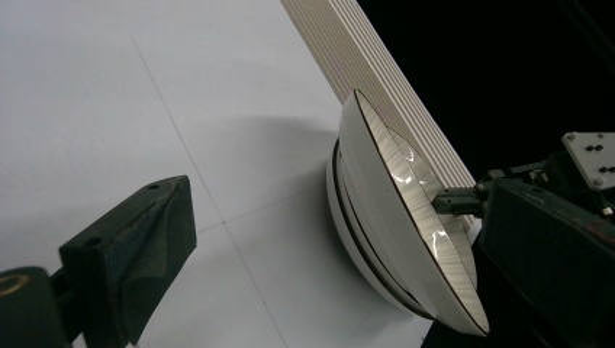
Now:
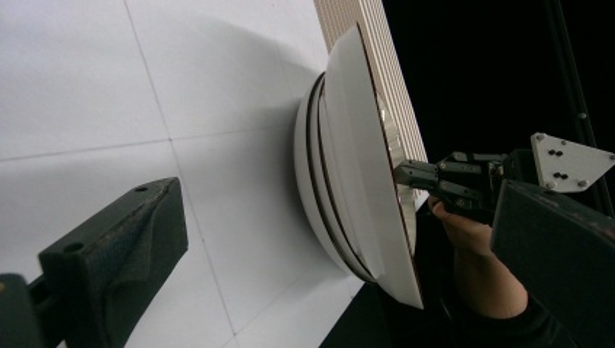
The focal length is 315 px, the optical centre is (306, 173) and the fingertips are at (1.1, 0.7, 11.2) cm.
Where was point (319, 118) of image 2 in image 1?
[342, 173]
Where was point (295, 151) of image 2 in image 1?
[331, 208]
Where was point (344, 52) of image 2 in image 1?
[346, 114]
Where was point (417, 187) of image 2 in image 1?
[461, 214]
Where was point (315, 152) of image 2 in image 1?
[347, 205]
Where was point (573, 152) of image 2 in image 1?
out of view
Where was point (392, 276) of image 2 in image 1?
[439, 305]
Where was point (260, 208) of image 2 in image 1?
[310, 265]
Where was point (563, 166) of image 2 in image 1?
[607, 159]
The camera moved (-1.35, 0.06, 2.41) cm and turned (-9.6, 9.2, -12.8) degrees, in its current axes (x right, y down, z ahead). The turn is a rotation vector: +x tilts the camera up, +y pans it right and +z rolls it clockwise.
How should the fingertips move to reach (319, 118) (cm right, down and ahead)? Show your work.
Same point in image 1: (342, 173)
Lens distortion: small
Without the rotation = (342, 173) rotated by (9.6, -9.2, 12.8) degrees = (297, 123)
Shift in x = 297 - 319 = -22 px
Pixels from centre = 297 - 306 = -9 px
Depth = (focal length × move right - pixels from centre × move ahead) / shift = (315 × (-1.35) - (-9) × 2.41) / (-22) = (-425.25 - (-21.69)) / (-22) = -403.56 / (-22) = 18.3 cm
Right of the camera = (x - centre x) × depth / focal length = (319 - 306) × 18.3 / 315 = 0.8 cm
Down from the camera = (y - centre y) × depth / focal length = (118 - 173) × 18.3 / 315 = -3.2 cm
Offset = (right, down, depth) - fingertips = (0.8, -3.2, 18.3) - (1.1, 0.7, 11.2) = (-0.3, -3.9, 7.1) cm
Between the fingers? no
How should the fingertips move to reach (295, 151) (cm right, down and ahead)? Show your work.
Same point in image 1: (331, 208)
Lens distortion: small
Without the rotation = (331, 208) rotated by (9.6, -9.2, 12.8) degrees = (278, 154)
Shift in x = 278 - 295 = -17 px
Pixels from centre = 278 - 306 = -28 px
Depth = (focal length × move right - pixels from centre × move ahead) / shift = (315 × (-1.35) - (-28) × 2.41) / (-17) = (-425.25 - (-67.48)) / (-17) = -357.77 / (-17) = 21.0 cm
Right of the camera = (x - centre x) × depth / focal length = (295 - 306) × 21.0 / 315 = -0.7 cm
Down from the camera = (y - centre y) × depth / focal length = (151 - 173) × 21.0 / 315 = -1.5 cm
Offset = (right, down, depth) - fingertips = (-0.7, -1.5, 21.0) - (1.1, 0.7, 11.2) = (-1.8, -2.2, 9.8) cm
Between the fingers? no
